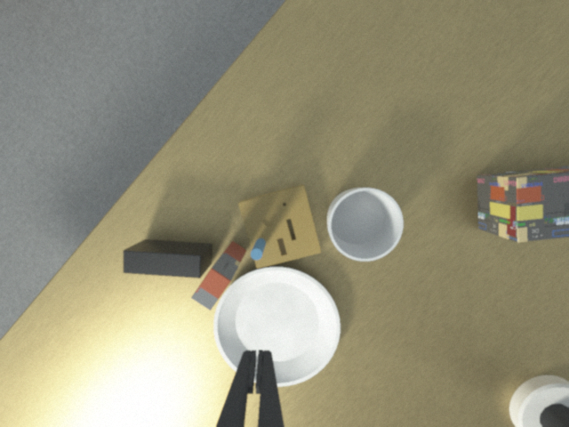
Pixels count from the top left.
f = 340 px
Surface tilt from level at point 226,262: 90 deg
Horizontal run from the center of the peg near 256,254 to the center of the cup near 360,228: 11.8 centimeters
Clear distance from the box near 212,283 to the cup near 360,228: 10.1 centimeters
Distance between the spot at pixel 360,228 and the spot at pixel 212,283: 19.2 centimeters
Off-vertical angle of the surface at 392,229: 4 deg
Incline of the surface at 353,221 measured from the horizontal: 0 deg
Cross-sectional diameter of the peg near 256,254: 1.2 centimeters
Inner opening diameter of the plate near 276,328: 14.6 centimeters
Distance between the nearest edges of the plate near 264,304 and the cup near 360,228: 5.1 centimeters
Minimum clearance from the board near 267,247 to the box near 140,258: 4.8 centimeters
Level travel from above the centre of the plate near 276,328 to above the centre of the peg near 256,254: 10.7 centimeters
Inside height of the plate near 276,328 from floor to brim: 1.5 centimeters
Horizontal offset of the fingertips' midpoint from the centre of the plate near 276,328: 12.7 centimeters
